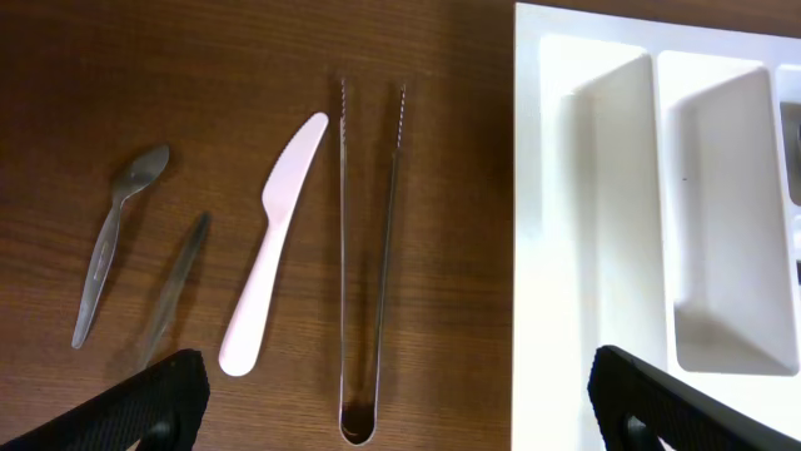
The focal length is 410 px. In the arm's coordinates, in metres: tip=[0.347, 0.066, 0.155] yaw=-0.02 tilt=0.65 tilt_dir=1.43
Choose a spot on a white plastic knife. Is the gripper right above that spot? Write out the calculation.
White plastic knife: at (284, 182)
Going straight down, the gripper lands at: (374, 328)
Error right in the picture: about -0.060 m
Error up in the picture: about 0.092 m
Picture right, in the arm's axes = (cos(yaw), sin(yaw)) = (cos(-0.02), sin(-0.02)) = (1.000, -0.020)
Picture up, in the arm's axes = (-sin(yaw), cos(yaw)) = (0.020, 1.000)
Move = error right * picture right + error up * picture up = -0.060 * (1.000, -0.020) + 0.092 * (0.020, 1.000) = (-0.058, 0.093) m
Goal = tip + move = (0.347, 0.066) + (-0.058, 0.093) = (0.289, 0.159) m
Length of the move = sqrt((-0.058)^2 + 0.093^2) = 0.110 m
Lined up (within 0.02 m)? 0.110 >= 0.02, so no
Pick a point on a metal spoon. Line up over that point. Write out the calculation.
Metal spoon: at (145, 168)
Going straight down, the gripper lands at: (374, 328)
Error right in the picture: about -0.147 m
Error up in the picture: about 0.098 m
Picture right, in the arm's axes = (cos(yaw), sin(yaw)) = (cos(-0.02), sin(-0.02)) = (1.000, -0.020)
Picture up, in the arm's axes = (-sin(yaw), cos(yaw)) = (0.020, 1.000)
Move = error right * picture right + error up * picture up = -0.147 * (1.000, -0.020) + 0.098 * (0.020, 1.000) = (-0.145, 0.101) m
Goal = tip + move = (0.347, 0.066) + (-0.145, 0.101) = (0.202, 0.167) m
Length of the move = sqrt((-0.145)^2 + 0.101^2) = 0.177 m
Lined up before the move (within 0.02 m)? 0.177 >= 0.02, so no
